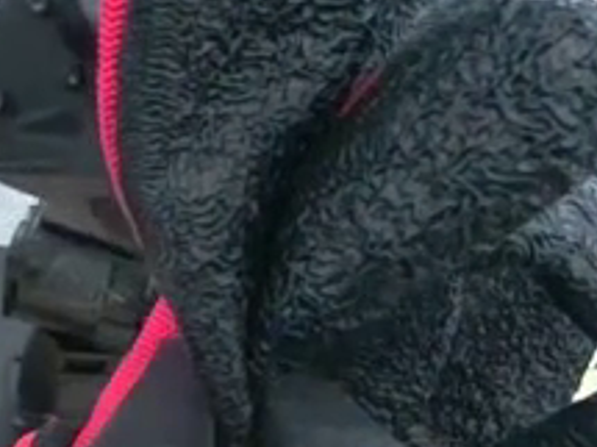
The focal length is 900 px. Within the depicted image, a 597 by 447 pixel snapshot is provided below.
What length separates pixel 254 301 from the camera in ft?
0.301

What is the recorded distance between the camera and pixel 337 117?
9.6cm

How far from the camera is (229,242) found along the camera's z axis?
8.8 centimetres

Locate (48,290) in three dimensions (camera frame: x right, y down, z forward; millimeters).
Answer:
(-126, 34, 441)

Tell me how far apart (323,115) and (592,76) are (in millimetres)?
27

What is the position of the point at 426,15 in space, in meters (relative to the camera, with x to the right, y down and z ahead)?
(0.013, -0.022, 0.098)

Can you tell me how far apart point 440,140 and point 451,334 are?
0.031m

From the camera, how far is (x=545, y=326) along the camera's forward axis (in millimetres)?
123

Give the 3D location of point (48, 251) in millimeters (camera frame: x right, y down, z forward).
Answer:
(-126, 14, 439)

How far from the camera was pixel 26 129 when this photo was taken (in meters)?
0.207

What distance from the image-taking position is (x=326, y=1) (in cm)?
8.9

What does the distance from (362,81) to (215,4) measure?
0.062 feet

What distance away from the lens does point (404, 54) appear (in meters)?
0.097

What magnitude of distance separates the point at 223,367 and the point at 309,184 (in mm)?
21

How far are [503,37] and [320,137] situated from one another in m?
0.021

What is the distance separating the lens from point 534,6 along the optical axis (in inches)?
3.83

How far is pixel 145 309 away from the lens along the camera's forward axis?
44.5cm
